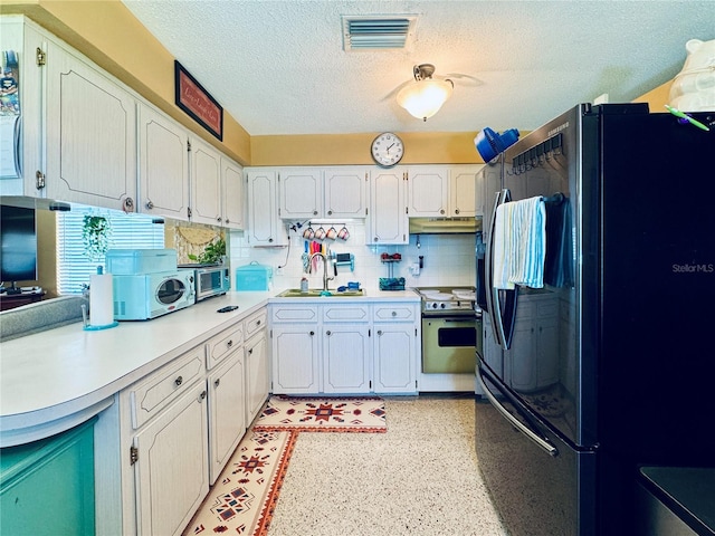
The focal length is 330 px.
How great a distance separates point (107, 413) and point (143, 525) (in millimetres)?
454

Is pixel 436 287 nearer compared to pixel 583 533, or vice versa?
pixel 583 533

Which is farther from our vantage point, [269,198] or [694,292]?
[269,198]

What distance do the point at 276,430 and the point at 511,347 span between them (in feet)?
5.96

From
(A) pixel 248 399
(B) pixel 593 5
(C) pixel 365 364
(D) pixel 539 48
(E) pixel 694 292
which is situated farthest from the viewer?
(C) pixel 365 364

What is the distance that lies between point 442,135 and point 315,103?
50.6 inches

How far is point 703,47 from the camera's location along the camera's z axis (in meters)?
1.43

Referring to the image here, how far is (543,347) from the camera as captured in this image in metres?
1.20

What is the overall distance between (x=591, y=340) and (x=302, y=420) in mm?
2153

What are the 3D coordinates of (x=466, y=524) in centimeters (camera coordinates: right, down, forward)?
(53, 124, 158)

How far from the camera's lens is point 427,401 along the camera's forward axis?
284cm

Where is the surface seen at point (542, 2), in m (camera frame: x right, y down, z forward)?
(0.84, -1.21, 1.48)

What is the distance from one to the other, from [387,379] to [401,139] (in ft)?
7.26

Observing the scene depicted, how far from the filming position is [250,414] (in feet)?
7.61

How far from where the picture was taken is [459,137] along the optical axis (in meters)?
3.07

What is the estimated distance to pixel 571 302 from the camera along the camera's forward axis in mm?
1052

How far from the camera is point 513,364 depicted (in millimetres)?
1432

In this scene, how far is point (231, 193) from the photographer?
2.87 meters

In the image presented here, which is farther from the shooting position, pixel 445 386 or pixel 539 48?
pixel 445 386

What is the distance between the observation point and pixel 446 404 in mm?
2779

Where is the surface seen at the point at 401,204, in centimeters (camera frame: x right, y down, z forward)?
(42, -60, 309)

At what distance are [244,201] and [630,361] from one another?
9.89 ft

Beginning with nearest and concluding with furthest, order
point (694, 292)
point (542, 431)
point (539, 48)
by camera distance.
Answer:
point (694, 292), point (542, 431), point (539, 48)
